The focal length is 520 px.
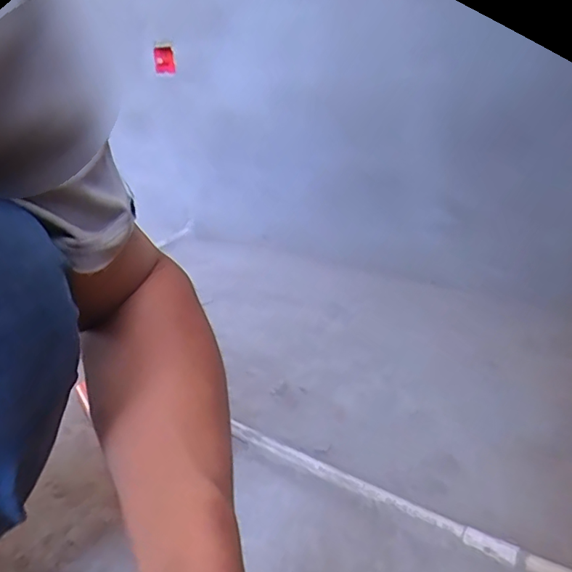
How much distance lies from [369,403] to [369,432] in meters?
0.07

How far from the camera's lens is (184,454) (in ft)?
0.92

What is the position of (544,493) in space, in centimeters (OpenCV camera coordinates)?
(31.4, 25.3, 63.6)

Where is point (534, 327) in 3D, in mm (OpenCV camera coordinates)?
(586, 98, 1233)

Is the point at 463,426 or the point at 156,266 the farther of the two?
the point at 463,426

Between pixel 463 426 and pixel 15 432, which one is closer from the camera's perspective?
pixel 15 432

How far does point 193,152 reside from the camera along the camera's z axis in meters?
1.53

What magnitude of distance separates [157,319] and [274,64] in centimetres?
106.7

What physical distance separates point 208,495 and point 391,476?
45.9 centimetres

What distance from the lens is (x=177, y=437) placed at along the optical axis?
0.29m

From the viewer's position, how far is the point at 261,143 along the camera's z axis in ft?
4.61

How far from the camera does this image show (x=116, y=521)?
636mm

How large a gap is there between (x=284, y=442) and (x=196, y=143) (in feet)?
3.41

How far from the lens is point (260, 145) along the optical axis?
4.620ft

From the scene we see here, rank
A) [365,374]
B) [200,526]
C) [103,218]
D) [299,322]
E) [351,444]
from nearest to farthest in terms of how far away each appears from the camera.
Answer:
[200,526] → [103,218] → [351,444] → [365,374] → [299,322]

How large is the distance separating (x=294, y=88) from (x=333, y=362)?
681 mm

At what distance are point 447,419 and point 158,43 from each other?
1221 millimetres

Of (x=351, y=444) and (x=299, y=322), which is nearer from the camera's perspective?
(x=351, y=444)

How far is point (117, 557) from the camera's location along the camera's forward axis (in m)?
0.58

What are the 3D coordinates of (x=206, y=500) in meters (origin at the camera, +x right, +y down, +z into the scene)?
(-0.040, 0.109, 0.265)

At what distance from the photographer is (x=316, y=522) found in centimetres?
60.2

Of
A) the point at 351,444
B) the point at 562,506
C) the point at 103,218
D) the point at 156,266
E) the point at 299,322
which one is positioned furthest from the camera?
the point at 299,322

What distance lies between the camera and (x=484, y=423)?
76.5 centimetres
